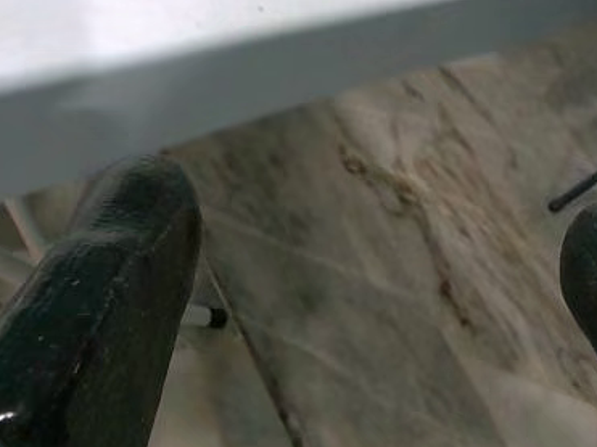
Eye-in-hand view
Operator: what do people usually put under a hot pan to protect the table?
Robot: a trivet or heat-proof mat
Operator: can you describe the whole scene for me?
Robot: two dark, shiny gripper fingers come in from the left and right edges, with a polished stone floor with brown and grey veins below. a pale surface with a grey edge runs across the top. a thin white leg with a black tip shows near the left finger, and there's a dark rod-like tip over on the right.
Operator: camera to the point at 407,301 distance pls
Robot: 104 centimetres
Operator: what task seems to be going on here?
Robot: hard to tell, nothing is being handled
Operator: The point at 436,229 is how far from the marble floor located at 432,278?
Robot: 10 centimetres
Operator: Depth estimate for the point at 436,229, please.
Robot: 114 centimetres
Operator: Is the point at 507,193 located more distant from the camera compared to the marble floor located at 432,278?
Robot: yep
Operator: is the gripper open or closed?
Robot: open
